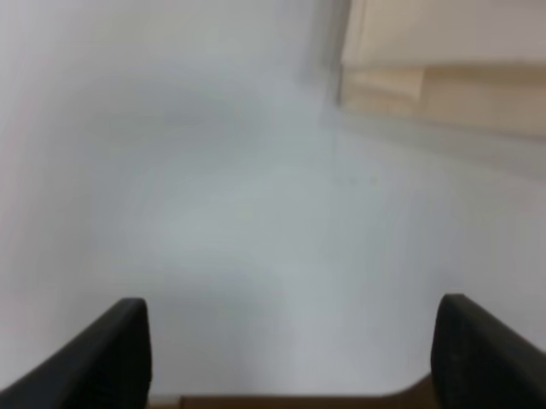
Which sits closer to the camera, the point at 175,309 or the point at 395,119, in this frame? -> the point at 175,309
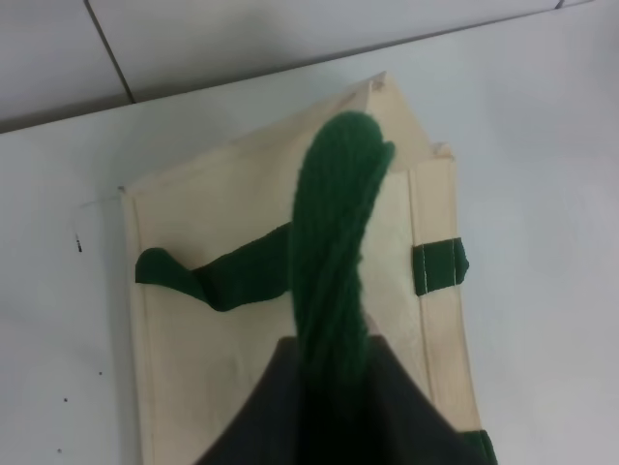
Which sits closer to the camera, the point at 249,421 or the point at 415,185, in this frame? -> the point at 249,421
